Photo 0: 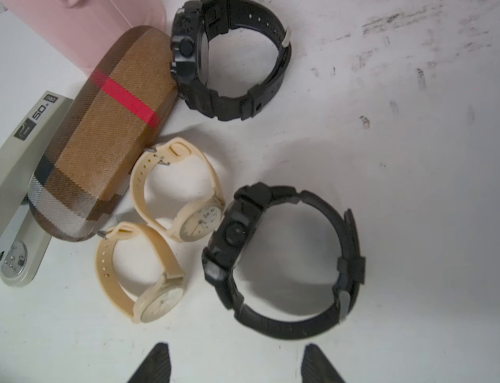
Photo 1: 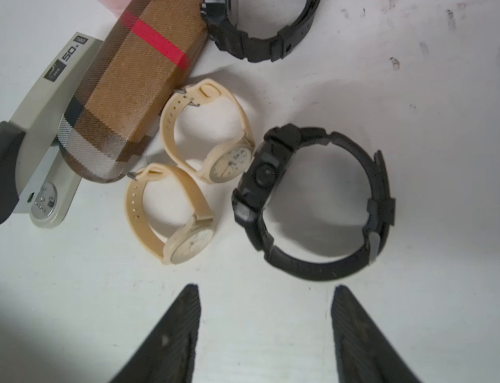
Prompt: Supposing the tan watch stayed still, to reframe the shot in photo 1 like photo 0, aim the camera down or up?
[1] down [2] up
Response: 2

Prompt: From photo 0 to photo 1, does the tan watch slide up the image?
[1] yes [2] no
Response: 1

